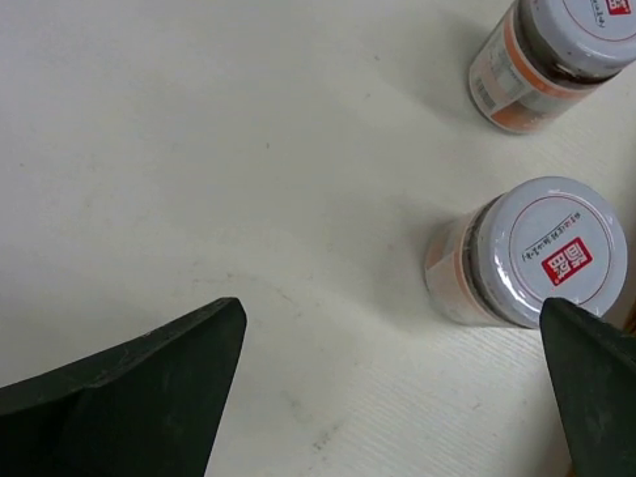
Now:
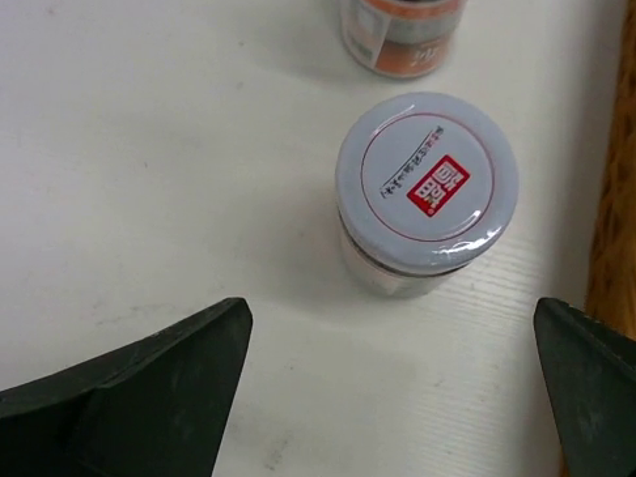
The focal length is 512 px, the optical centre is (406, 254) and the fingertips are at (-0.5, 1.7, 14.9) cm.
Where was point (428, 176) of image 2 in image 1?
[561, 251]
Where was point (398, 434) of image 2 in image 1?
[432, 442]
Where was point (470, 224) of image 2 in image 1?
[583, 300]
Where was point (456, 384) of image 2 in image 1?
[490, 411]
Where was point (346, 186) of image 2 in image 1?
[496, 242]
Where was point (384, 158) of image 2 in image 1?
[531, 227]
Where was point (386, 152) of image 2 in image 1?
[533, 222]
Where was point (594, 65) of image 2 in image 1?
out of view
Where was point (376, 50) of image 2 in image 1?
[500, 104]
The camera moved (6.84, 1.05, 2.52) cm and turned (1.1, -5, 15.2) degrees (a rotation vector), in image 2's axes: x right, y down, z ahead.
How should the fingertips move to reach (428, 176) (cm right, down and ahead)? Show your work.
Same point in image 1: (561, 251)
Lens distortion: small
With the camera's turn undone = (561, 251) rotated by (-1.1, 5, -15.2) degrees = (605, 213)
Parallax in x = 605 - 428 = 177 px
Pixels from centre = 605 - 406 = 199 px
Depth = (focal length · move right - pixels from centre · move ahead) / parallax = (512 · 6.84 - 199 · 2.52) / 177 = (3502.08 - 501.48) / 177 = 3000.6 / 177 = 17.0 cm
Right of the camera = (x - centre x) · depth / focal length = (428 - 406) · 17.0 / 512 = 0.7 cm
Down from the camera = (y - centre y) · depth / focal length = (176 - 254) · 17.0 / 512 = -2.6 cm
From the fingertips = (right, down, depth) - fingertips = (0.7, -2.6, 17.0) - (-0.5, 1.7, 14.9) = (1.2, -4.3, 2.1) cm
Would closing now pinch that exact spot? no
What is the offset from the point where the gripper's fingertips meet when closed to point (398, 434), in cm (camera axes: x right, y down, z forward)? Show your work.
Same point in image 1: (432, 442)
Lens distortion: small
With the camera's turn undone = (432, 442) rotated by (-1.1, 5, -15.2) degrees = (528, 436)
Parallax in x = 528 - 398 = 130 px
Pixels from centre = 528 - 406 = 122 px
Depth = (focal length · move right - pixels from centre · move ahead) / parallax = (512 · 6.84 - 122 · 2.52) / 130 = (3502.08 - 307.44) / 130 = 3194.64 / 130 = 24.6 cm
Right of the camera = (x - centre x) · depth / focal length = (398 - 406) · 24.6 / 512 = -0.4 cm
Down from the camera = (y - centre y) · depth / focal length = (434 - 254) · 24.6 / 512 = 8.6 cm
From the fingertips = (right, down, depth) - fingertips = (-0.4, 8.6, 24.6) - (-0.5, 1.7, 14.9) = (0.1, 6.9, 9.7) cm
Would closing now pinch that exact spot? no
